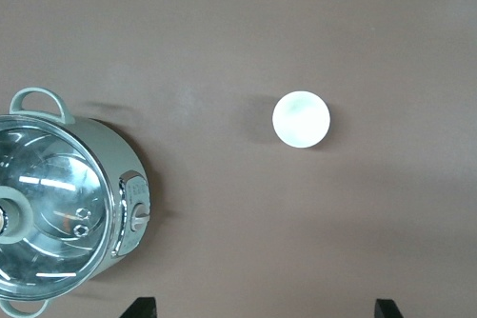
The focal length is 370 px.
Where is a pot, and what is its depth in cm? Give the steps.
Location: (67, 194)
Opposite edges: (65, 105), (65, 292)
Apparent size = 292 - 105 = 187 px
Real size: about 24.6 cm
Depth = focal length * real size / apparent size = 370 * 24.6 / 187 = 48.7 cm
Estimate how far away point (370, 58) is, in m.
0.576
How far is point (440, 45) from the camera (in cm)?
57.3
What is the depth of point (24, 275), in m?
0.504
